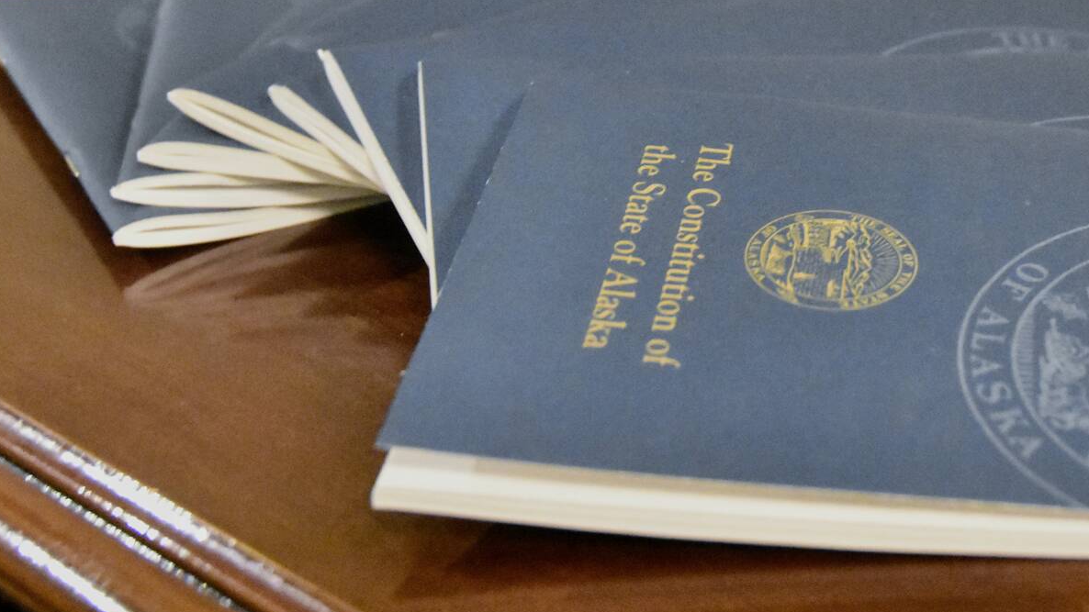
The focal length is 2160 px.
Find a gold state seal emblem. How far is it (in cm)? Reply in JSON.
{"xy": [831, 261], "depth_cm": 35.0}
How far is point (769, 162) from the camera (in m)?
0.371
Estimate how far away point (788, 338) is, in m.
0.336
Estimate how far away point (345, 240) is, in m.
0.412
